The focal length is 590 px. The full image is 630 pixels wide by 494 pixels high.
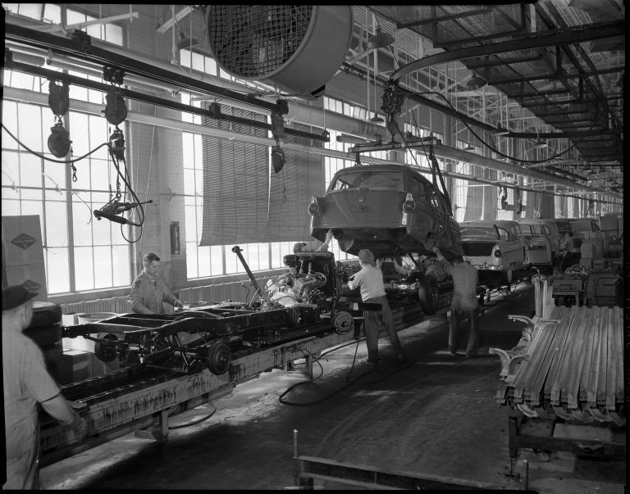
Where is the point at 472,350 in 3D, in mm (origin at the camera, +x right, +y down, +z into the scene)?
(2414, 1588, 8992)

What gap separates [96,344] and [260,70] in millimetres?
3877

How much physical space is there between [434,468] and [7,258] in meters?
4.11

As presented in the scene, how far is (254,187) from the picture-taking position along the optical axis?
13664mm

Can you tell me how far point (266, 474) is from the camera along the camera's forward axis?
15.5 ft

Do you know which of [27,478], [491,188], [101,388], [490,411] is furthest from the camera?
[491,188]

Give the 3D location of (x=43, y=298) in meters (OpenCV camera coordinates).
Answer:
(-2.91, 0.56, 6.29)

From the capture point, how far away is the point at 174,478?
468 cm

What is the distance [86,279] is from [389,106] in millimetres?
6978

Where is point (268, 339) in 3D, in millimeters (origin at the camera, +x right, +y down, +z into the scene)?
(-524, 1049, 6621)

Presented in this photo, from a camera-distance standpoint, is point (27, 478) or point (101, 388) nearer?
point (27, 478)

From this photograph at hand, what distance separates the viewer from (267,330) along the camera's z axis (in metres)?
6.91

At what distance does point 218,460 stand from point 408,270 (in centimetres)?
698

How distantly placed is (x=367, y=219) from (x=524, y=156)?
802 inches

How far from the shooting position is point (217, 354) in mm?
5363

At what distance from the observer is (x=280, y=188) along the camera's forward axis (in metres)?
14.6

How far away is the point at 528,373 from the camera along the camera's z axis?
14.0 feet

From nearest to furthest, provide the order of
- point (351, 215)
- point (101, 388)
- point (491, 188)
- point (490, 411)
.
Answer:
point (101, 388) → point (490, 411) → point (351, 215) → point (491, 188)

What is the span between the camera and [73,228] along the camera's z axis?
1091 centimetres

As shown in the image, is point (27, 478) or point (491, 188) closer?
point (27, 478)

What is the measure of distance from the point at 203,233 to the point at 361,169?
4.90 metres

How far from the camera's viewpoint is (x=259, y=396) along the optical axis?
23.1 ft

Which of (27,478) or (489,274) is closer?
(27,478)
